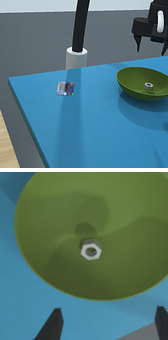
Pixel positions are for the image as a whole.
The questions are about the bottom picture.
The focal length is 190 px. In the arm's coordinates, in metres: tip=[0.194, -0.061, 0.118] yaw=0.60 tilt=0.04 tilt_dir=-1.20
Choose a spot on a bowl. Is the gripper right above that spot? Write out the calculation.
Bowl: at (109, 214)
Going straight down, the gripper lands at: (108, 225)
Offset right in the picture ≈ 0.002 m
Offset up in the picture ≈ 0.016 m
Picture right, in the arm's axes = (cos(yaw), sin(yaw)) = (cos(0.60), sin(0.60)) = (0.825, 0.565)
Picture up, in the arm's axes = (-sin(yaw), cos(yaw)) = (-0.565, 0.825)
Move = offset right × picture right + offset up × picture up = 0.002 × (0.825, 0.565) + 0.016 × (-0.565, 0.825) = (-0.007, 0.014) m
Goal = tip + move = (0.194, -0.061) + (-0.007, 0.014) = (0.187, -0.047) m
Distance to move = √((-0.007)² + 0.014²) = 0.016 m
Lined up (within 0.02 m)? 0.016 < 0.02, so yes
